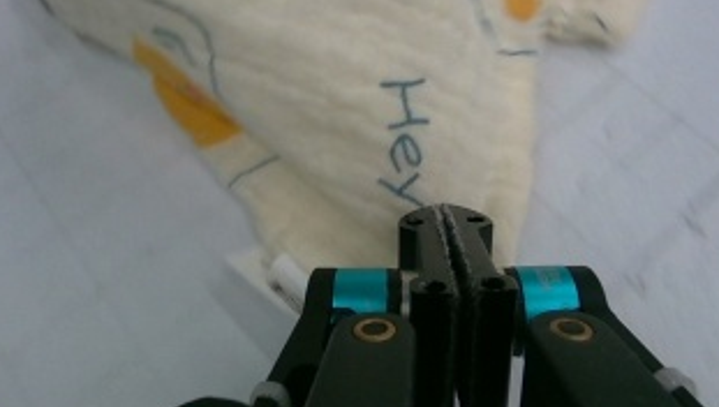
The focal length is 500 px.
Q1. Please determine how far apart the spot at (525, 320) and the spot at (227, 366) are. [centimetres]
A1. 7 centimetres.

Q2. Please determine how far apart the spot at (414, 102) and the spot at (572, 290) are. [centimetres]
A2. 6 centimetres.

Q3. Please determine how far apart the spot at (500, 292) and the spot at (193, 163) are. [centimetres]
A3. 9 centimetres.

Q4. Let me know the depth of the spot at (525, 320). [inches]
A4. 3 inches.

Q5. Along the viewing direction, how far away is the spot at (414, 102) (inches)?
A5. 4 inches.

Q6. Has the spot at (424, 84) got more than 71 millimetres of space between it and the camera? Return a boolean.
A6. True

